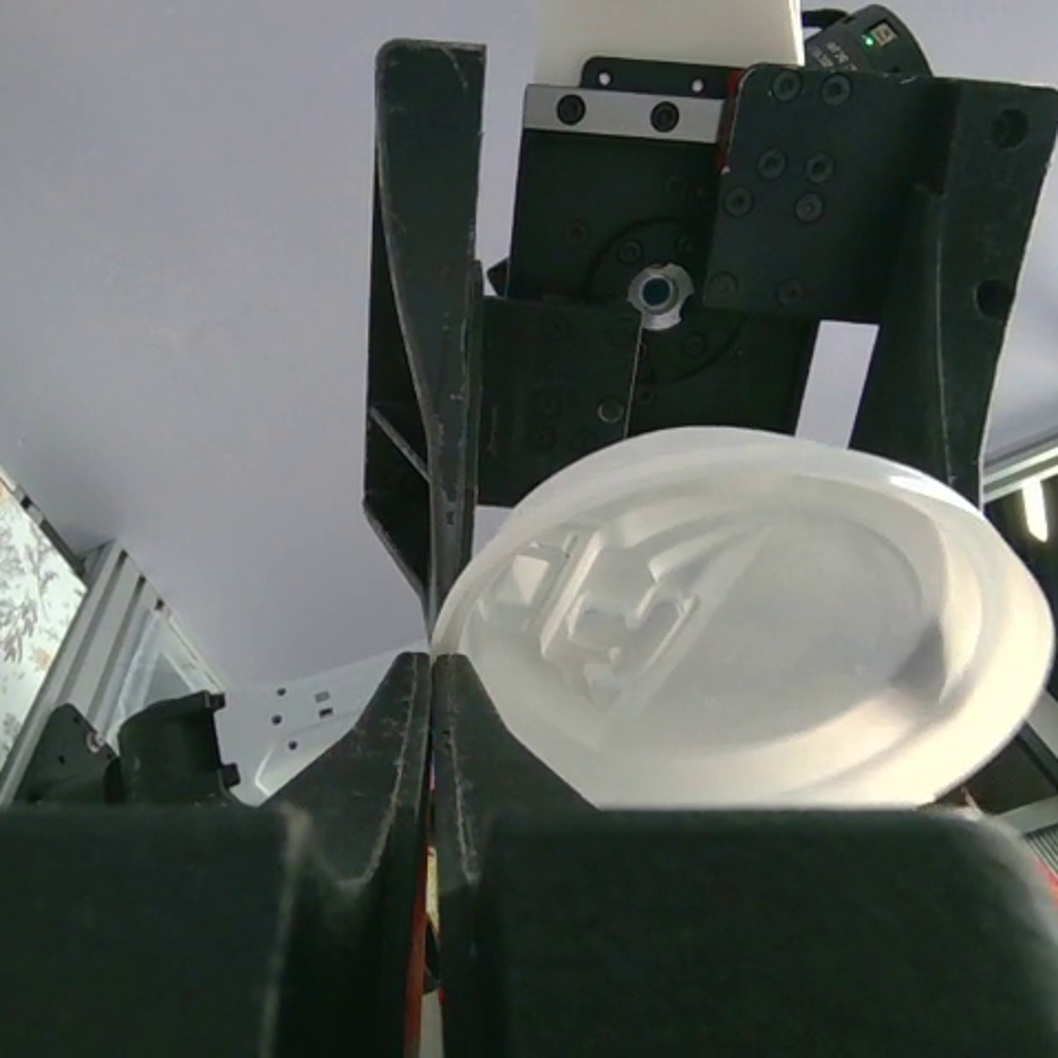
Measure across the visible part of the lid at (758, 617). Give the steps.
True span: about 9.8 cm
Opposite edges: (439, 617), (1050, 617)
Span in pixels = 1050 - 439 = 611 px
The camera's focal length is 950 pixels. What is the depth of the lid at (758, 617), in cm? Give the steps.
Depth = focal length * true span / span in pixels = 950 * 9.8 / 611 = 15.2 cm
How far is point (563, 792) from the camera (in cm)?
8.7
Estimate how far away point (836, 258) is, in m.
0.205
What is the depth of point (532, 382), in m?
0.219
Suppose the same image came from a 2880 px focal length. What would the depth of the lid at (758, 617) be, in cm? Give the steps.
Depth = focal length * true span / span in pixels = 2880 * 9.8 / 611 = 46.2 cm
